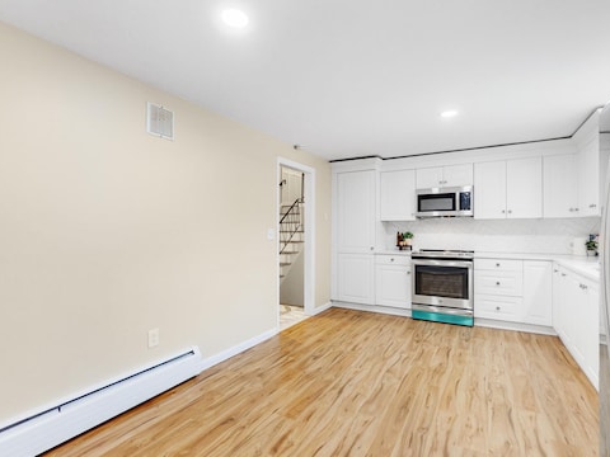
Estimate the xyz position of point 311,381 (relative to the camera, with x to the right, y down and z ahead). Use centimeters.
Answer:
(7, 129, 271)

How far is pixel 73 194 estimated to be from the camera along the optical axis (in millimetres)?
2142

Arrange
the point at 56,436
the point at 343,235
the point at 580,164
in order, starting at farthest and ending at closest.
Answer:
the point at 343,235
the point at 580,164
the point at 56,436

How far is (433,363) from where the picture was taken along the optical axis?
9.84 feet

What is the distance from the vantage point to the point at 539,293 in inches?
147

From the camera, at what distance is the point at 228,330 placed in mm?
3275

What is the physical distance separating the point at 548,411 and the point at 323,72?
2870 mm

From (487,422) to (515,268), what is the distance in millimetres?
2432

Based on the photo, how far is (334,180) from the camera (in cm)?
526

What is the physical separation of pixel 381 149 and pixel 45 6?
3.61 meters

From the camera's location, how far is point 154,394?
2499 mm

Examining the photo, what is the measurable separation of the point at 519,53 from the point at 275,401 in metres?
2.92

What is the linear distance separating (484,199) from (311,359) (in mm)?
3099

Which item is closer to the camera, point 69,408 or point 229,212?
point 69,408

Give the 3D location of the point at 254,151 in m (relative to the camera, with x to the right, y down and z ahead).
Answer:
(-0.55, -0.86, 3.64)

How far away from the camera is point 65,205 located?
2106mm

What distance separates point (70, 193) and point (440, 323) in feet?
13.9

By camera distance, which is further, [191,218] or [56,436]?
[191,218]

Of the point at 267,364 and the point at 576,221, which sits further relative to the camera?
the point at 576,221

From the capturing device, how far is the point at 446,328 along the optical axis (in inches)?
160

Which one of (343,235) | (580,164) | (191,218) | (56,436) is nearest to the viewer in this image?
(56,436)

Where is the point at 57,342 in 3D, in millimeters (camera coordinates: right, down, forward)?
(-1509, 698, 2069)

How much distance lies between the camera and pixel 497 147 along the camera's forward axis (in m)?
4.15
